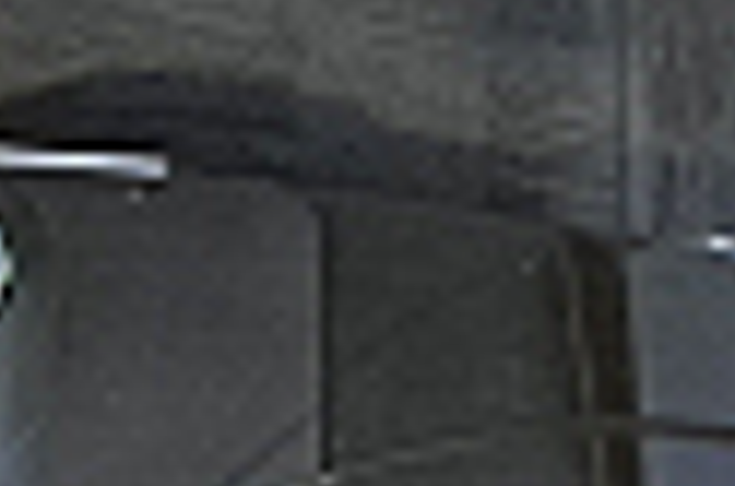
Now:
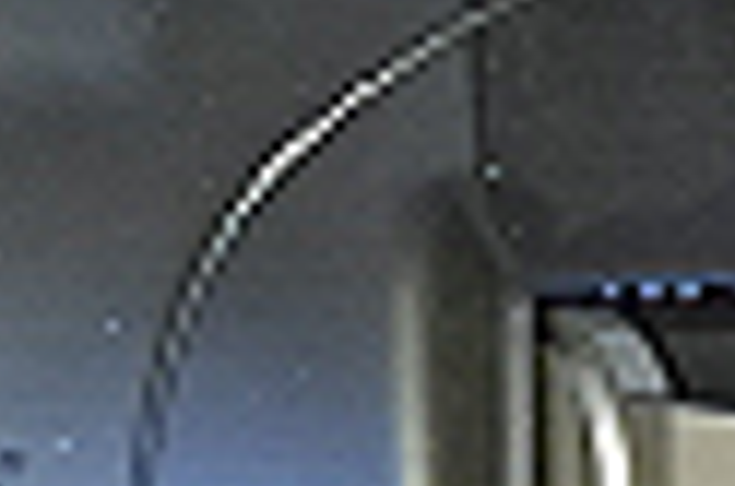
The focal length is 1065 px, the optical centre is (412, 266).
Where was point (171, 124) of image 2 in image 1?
out of view
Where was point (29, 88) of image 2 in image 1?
out of view
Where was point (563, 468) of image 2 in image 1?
out of view
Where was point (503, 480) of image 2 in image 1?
out of view
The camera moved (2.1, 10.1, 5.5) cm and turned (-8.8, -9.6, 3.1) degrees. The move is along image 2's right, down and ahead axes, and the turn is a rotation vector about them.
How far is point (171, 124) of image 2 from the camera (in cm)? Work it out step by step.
In image 1: out of view, so can't triangulate
Depth ≈ 40.3 cm
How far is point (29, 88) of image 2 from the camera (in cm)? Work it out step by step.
In image 1: out of view, so can't triangulate
Depth ≈ 38.8 cm
